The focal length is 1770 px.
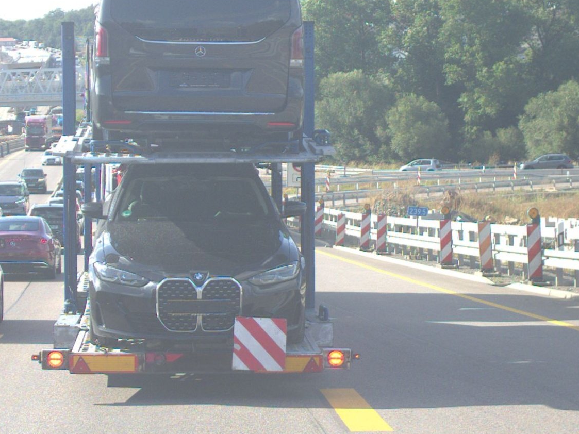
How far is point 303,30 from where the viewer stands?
14780mm

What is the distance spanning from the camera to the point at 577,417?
13644mm

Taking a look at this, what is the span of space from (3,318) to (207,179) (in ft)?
33.2

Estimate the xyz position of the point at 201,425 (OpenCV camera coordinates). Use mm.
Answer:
(-650, 1531, 13033)

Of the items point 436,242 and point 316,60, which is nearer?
point 316,60

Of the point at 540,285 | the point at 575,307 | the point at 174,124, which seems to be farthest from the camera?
the point at 540,285

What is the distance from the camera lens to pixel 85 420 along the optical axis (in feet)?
45.1

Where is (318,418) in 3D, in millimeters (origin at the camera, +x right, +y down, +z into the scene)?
(224, 1539, 13551)

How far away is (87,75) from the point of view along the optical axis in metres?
17.6

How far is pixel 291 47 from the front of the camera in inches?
584

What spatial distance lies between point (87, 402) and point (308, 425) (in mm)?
2249

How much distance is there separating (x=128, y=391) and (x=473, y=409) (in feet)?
10.1

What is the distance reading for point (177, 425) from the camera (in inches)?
517

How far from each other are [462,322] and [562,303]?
5.37m

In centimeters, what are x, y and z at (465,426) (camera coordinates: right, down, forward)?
(129, 152, 1297)

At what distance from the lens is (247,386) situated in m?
16.0

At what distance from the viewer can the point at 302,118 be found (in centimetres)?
1484

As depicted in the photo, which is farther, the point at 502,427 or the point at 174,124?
the point at 174,124

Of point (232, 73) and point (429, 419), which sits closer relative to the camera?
point (429, 419)

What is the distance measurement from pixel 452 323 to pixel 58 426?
11.8 m

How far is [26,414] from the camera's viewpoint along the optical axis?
13.9 meters

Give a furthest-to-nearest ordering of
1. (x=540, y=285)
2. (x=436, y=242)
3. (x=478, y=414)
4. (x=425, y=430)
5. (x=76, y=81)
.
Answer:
1. (x=436, y=242)
2. (x=540, y=285)
3. (x=76, y=81)
4. (x=478, y=414)
5. (x=425, y=430)

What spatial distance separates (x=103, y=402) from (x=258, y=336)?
1481mm
